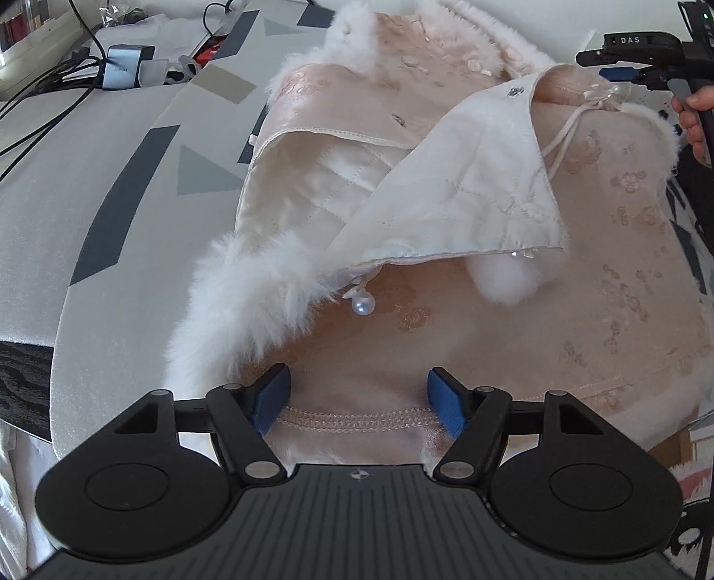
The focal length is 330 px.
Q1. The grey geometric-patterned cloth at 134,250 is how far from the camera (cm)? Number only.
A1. 15.8

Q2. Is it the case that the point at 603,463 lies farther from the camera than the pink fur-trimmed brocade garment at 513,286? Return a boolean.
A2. False

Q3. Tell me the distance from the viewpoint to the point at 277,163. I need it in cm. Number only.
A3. 17.6

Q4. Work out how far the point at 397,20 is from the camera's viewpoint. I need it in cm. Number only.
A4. 31.0

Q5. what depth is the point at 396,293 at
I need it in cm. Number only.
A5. 16.3

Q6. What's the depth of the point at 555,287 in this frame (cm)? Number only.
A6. 17.3

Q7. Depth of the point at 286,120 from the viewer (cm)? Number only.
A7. 17.2

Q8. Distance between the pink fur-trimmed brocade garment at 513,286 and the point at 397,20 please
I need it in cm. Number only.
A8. 36.8

